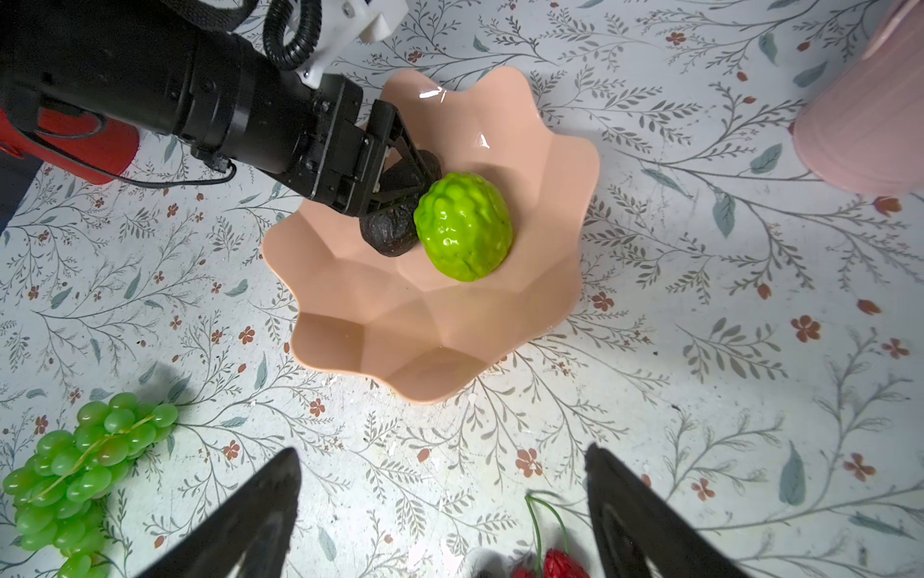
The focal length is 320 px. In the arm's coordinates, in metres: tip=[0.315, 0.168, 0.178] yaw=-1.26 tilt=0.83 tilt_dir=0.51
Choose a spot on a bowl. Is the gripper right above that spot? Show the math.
Bowl: at (412, 328)
Going straight down, the gripper lands at: (489, 427)
Error right in the image ≈ -0.056 m
Error up in the image ≈ 0.070 m
Image right, in the arm's axes = (cos(yaw), sin(yaw)) = (cos(-1.26), sin(-1.26)) = (0.306, -0.952)
Image up, in the arm's axes = (-sin(yaw), cos(yaw)) = (0.952, 0.306)
Move = error right × image right + error up × image up = -0.056 × (0.306, -0.952) + 0.070 × (0.952, 0.306) = (0.050, 0.075) m
Target = tip + move = (0.315, 0.168) + (0.050, 0.075) = (0.365, 0.243) m
Distance to move = √(0.050² + 0.075²) = 0.090 m
Lined up (within 0.02 m)? 0.090 ≥ 0.02, so no
